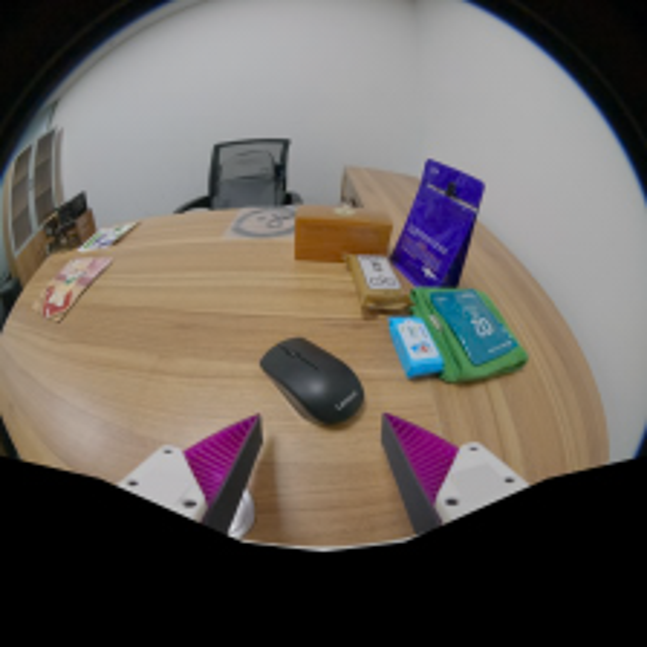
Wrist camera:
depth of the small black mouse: 215 mm.
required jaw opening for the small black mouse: 56 mm.
